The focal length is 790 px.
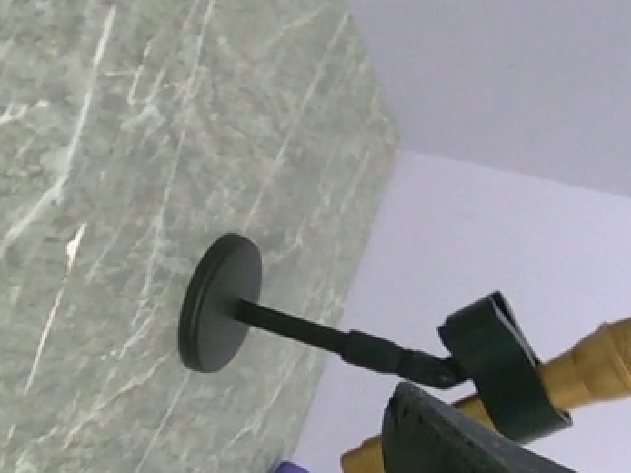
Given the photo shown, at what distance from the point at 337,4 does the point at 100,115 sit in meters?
0.33

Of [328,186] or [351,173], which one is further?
[351,173]

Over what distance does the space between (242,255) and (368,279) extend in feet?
1.46

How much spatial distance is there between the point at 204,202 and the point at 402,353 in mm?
173

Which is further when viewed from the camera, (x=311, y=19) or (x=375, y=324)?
(x=375, y=324)

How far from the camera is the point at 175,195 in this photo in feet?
1.66

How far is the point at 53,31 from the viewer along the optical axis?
35.5 cm

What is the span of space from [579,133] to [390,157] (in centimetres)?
22.2

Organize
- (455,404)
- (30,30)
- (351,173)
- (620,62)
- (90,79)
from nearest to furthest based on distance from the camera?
(30,30) → (90,79) → (455,404) → (620,62) → (351,173)

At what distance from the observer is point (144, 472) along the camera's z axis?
0.57 m

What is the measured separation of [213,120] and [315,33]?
16.6 centimetres

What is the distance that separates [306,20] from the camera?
633mm

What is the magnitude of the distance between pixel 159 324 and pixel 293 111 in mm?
224

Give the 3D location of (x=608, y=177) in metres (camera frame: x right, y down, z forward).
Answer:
(0.319, -0.063, 0.943)

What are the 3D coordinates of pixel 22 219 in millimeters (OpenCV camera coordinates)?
(-142, -9, 365)

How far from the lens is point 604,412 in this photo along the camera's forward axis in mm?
932

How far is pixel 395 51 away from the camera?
783 mm

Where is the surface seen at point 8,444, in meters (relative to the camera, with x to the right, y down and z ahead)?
(-0.166, 0.112, 0.397)

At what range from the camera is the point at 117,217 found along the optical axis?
44.5 centimetres

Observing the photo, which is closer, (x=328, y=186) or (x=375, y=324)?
(x=328, y=186)

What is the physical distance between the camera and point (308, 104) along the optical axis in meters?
0.69

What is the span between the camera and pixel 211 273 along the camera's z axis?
56.5cm

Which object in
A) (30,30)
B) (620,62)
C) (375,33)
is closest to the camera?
(30,30)
